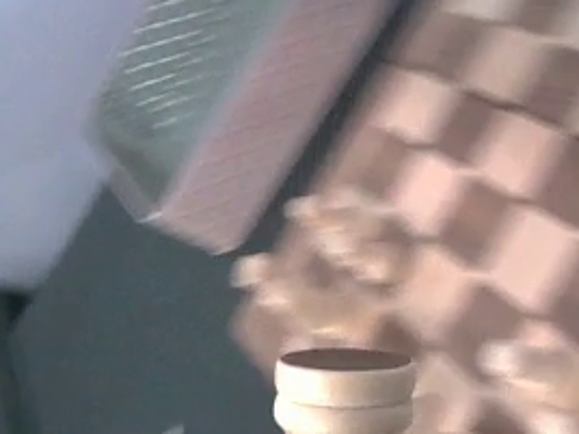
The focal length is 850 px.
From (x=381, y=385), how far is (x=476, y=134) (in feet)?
0.80

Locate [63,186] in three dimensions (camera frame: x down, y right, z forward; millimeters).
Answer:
(-25, -187, 706)

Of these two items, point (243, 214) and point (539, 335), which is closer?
point (539, 335)

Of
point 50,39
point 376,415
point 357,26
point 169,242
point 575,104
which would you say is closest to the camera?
point 376,415

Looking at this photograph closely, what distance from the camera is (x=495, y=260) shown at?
11.40 inches

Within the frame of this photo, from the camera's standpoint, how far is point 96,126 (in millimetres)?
577

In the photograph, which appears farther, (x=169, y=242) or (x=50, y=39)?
(x=50, y=39)

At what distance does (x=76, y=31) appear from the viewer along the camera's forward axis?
0.65m

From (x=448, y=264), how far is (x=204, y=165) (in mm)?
171

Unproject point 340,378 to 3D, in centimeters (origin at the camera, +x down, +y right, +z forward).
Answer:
(1.6, 0.5, 8.5)

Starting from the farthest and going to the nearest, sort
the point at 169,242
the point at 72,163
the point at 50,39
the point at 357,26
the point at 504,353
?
the point at 72,163 > the point at 50,39 > the point at 169,242 > the point at 357,26 > the point at 504,353

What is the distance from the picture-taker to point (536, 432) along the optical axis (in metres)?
0.25

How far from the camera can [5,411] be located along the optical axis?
601 mm

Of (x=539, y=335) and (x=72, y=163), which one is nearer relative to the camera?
(x=539, y=335)

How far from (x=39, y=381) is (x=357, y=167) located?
1.094 feet

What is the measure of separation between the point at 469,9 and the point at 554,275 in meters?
0.13

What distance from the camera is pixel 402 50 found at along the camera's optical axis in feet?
1.23

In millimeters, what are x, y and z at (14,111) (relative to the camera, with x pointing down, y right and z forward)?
(-82, -213, 662)

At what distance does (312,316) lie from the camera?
13.62 inches

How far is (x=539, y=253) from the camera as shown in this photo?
0.28 m

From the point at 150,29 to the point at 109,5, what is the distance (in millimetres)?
100

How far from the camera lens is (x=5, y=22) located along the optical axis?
629 mm

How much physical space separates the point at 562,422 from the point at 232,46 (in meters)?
0.40
